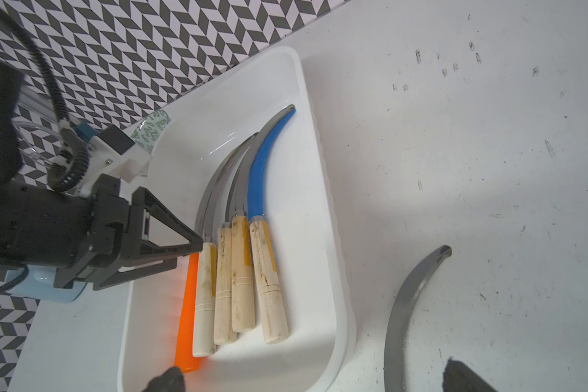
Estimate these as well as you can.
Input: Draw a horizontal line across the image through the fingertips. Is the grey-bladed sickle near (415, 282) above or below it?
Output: above
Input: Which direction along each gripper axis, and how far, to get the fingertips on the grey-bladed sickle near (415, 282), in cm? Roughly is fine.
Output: right by 10cm, down by 4cm, forward by 11cm
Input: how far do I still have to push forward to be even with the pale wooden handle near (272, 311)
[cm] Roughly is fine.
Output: 13cm
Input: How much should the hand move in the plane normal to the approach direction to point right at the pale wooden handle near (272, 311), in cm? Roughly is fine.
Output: left by 2cm, down by 9cm
